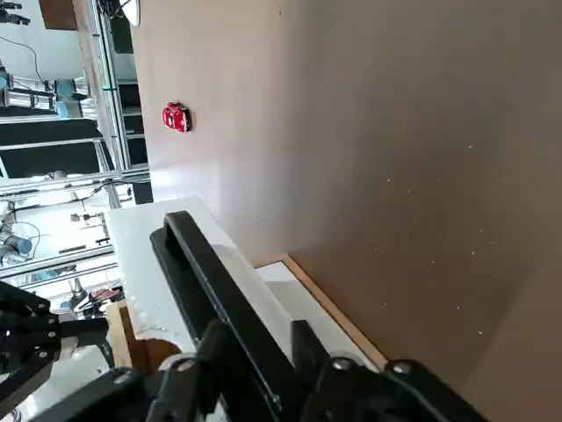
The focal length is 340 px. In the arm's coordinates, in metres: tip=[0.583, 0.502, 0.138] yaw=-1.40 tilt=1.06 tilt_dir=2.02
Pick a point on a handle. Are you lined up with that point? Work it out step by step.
Handle: at (224, 308)
Going straight down, the gripper lands at: (454, 256)
Error right in the picture ~ -0.010 m
Error up in the picture ~ 0.012 m, ignoring height (the point only appears below the landing spot because of the viewpoint)
Picture right, in the arm's axes = (cos(yaw), sin(yaw)) = (cos(-1.40), sin(-1.40)) = (0.170, -0.985)
Picture up, in the arm's axes = (-sin(yaw), cos(yaw)) = (0.985, 0.170)
Move = error right * picture right + error up * picture up = -0.010 * (0.170, -0.985) + 0.012 * (0.985, 0.170) = (0.010, 0.012) m
Target = tip + move = (0.583, 0.502) + (0.010, 0.012) = (0.593, 0.514) m
Distance to move = sqrt(0.010**2 + 0.012**2) = 0.016 m
Lined up (within 0.02 m)? 0.016 < 0.02, so yes
